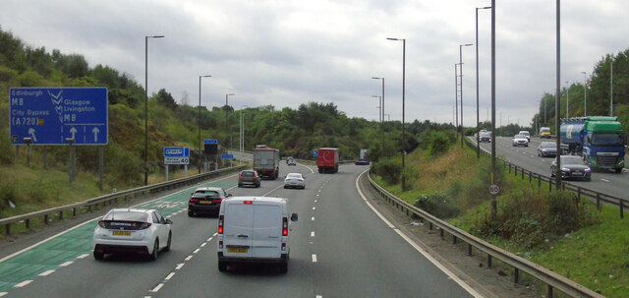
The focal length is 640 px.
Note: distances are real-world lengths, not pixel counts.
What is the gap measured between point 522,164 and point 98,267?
1822 inches

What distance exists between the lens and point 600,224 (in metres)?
22.0

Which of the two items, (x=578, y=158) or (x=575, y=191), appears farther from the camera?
(x=578, y=158)

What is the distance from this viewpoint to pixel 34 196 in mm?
30766

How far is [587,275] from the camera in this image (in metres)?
17.0

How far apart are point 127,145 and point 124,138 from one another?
41.4 inches

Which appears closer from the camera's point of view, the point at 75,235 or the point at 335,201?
the point at 75,235

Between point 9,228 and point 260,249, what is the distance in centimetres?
1172

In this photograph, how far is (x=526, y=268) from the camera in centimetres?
1348

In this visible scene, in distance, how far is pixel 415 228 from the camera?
90.3 ft

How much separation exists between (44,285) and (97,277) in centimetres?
133

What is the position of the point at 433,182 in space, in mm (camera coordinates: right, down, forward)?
(9376, 2624, 50062)

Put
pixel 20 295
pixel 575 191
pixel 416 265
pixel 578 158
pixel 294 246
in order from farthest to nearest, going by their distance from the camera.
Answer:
pixel 578 158 > pixel 575 191 > pixel 294 246 > pixel 416 265 > pixel 20 295

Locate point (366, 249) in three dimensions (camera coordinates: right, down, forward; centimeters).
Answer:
(166, 323, 2056)

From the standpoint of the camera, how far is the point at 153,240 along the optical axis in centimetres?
1731

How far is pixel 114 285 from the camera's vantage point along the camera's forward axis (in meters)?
13.4

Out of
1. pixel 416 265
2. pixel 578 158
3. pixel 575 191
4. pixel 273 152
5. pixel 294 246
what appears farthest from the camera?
pixel 273 152

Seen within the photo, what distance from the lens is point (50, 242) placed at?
825 inches

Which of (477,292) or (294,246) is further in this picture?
(294,246)

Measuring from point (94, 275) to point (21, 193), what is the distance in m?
17.4

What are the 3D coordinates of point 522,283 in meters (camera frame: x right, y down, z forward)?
(4.83, 3.13, 14.82)

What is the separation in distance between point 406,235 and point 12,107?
2512cm

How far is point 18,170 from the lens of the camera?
39.4m
